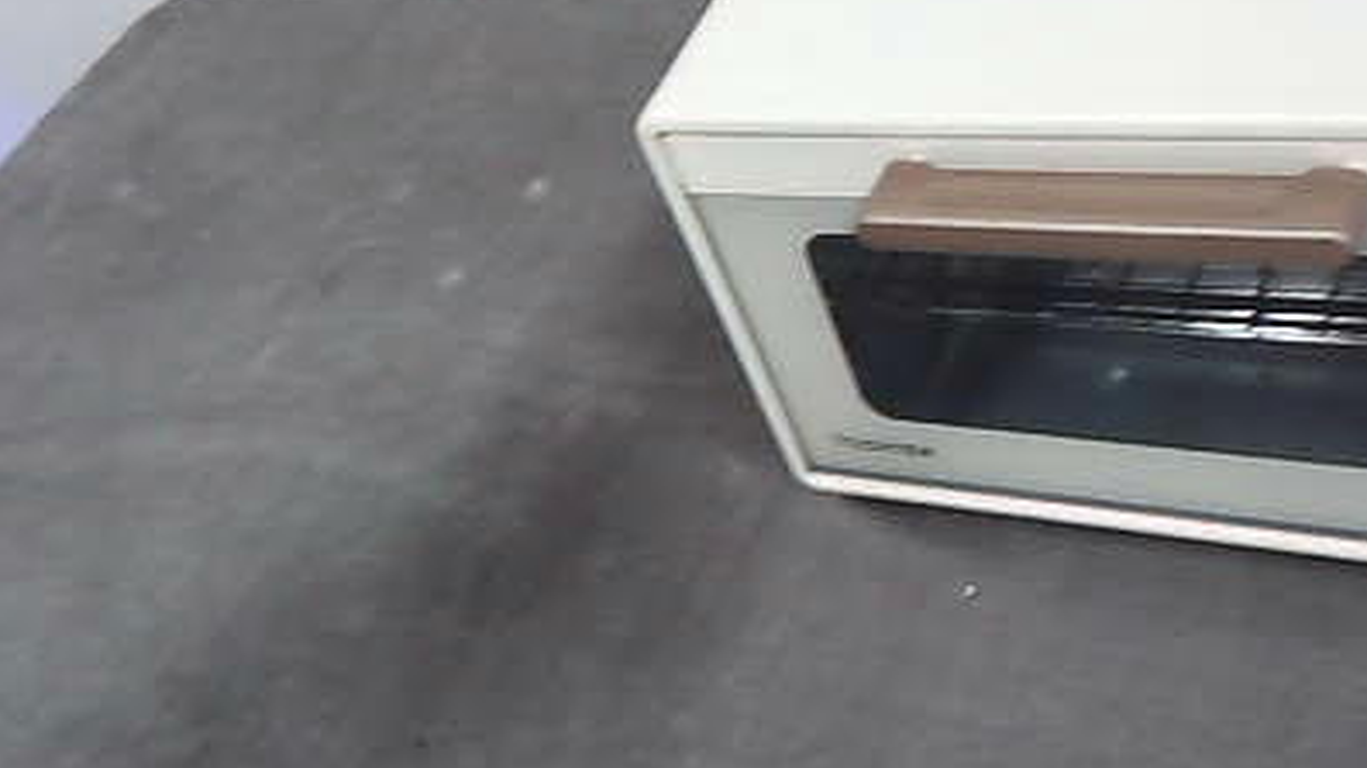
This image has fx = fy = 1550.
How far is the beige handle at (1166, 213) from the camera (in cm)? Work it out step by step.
Real span ≈ 12.9 cm
Opposite edges: (866, 209), (1365, 217)
Apparent span = √((1365 - 866)² + (217 - 209)²) = 499 px
Depth = focal length · real span / apparent span = 1550 · 12.9 / 499 = 40.1 cm
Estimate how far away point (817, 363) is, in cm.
53.6
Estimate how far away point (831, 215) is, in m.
0.471
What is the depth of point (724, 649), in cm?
59.4
